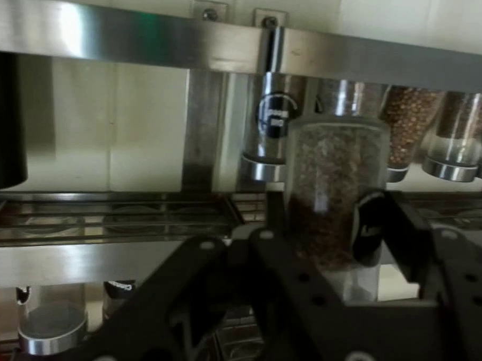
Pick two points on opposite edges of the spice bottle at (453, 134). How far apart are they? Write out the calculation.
True size ~ 3.7 cm
Endpoints: (435, 129), (480, 141)
Apparent size = sqrt((480 - 435)**2 + (141 - 129)**2) = 47 px
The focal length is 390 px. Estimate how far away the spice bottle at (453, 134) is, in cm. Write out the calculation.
Depth = focal length * true size / apparent size = 390 * 3.7 / 47 = 30.7 cm
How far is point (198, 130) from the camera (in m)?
0.300
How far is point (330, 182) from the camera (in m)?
0.150
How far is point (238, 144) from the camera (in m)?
0.313
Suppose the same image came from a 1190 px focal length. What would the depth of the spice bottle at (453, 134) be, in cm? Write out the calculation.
Depth = focal length * true size / apparent size = 1190 * 3.7 / 47 = 93.7 cm
